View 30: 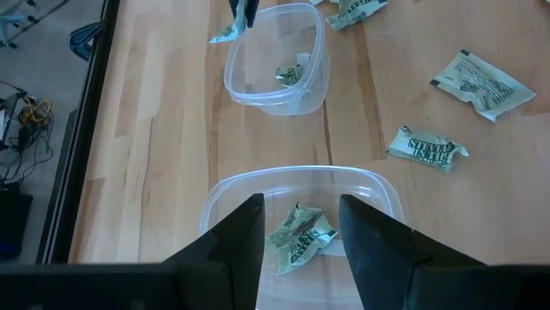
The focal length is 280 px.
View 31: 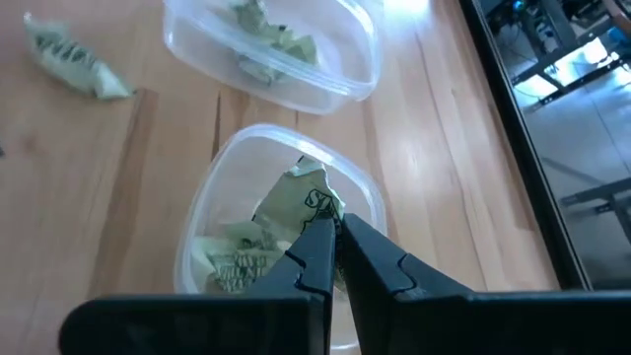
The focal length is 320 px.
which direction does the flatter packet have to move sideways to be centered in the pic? right
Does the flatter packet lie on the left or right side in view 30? right
